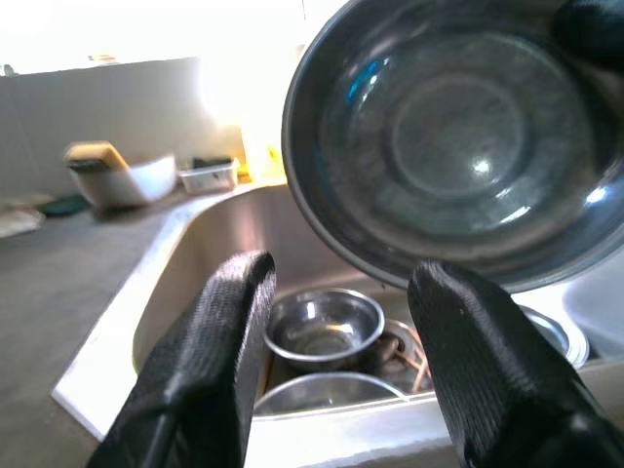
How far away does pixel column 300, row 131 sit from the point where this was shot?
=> 18.1 centimetres
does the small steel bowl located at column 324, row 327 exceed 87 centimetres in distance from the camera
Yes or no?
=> no
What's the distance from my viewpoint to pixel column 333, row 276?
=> 65.0 centimetres
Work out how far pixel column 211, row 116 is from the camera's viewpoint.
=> 62.7 centimetres
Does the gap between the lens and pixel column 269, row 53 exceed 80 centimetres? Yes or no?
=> no
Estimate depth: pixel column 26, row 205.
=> 59.2 centimetres
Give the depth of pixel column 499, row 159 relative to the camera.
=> 18.0 centimetres
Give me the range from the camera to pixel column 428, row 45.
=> 17.9 centimetres
